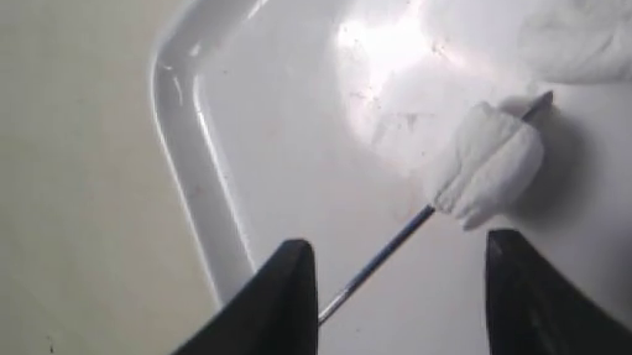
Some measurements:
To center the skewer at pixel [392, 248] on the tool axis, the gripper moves 0.001 metres to the left and 0.022 metres down.
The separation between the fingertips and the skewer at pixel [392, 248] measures 0.054 metres.
